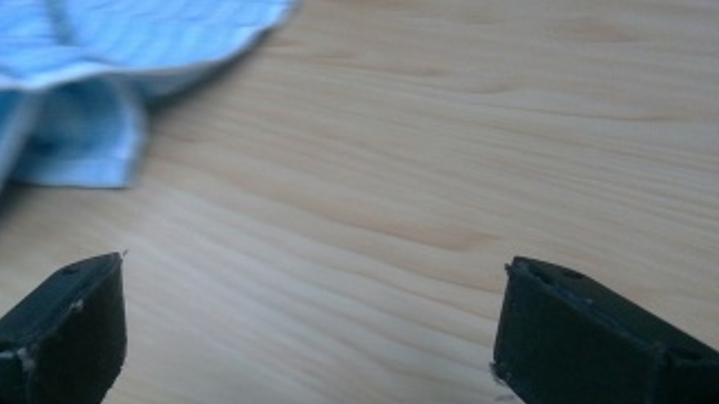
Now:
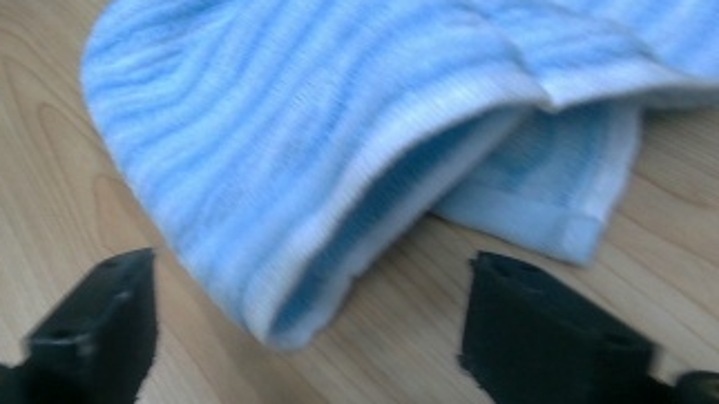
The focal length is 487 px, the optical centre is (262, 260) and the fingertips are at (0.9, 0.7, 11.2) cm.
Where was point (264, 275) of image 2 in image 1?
out of view
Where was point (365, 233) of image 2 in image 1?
out of view
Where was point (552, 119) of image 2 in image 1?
[89, 109]
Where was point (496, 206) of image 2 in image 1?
[70, 168]
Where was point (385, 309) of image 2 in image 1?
[7, 247]
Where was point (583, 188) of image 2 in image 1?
[116, 144]
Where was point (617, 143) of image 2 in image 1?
[120, 114]
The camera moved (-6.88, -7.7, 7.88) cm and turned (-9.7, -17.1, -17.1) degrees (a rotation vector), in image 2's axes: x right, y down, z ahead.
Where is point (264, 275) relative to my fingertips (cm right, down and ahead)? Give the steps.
Match in image 1: out of view, so can't triangulate
Depth by eye: about 12.5 cm
Right of the camera = (x - centre x) * depth / focal length = (264 - 262) * 12.5 / 487 = 0.1 cm
Down from the camera = (y - centre y) * depth / focal length = (275 - 260) * 12.5 / 487 = 0.4 cm
From the fingertips = (right, down, depth) - fingertips = (0.1, 0.4, 12.5) - (0.9, 0.7, 11.2) = (-0.8, -0.3, 1.3) cm
Would the fingertips close on that exact spot? maybe
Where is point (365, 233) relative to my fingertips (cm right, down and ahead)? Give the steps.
Match in image 1: out of view, so can't triangulate
Depth by eye: about 13.1 cm
Right of the camera = (x - centre x) * depth / focal length = (365 - 262) * 13.1 / 487 = 2.8 cm
Down from the camera = (y - centre y) * depth / focal length = (233 - 260) * 13.1 / 487 = -0.7 cm
From the fingertips = (right, down, depth) - fingertips = (2.8, -0.7, 13.1) - (0.9, 0.7, 11.2) = (1.9, -1.4, 1.9) cm
Would the fingertips close on that exact spot? no
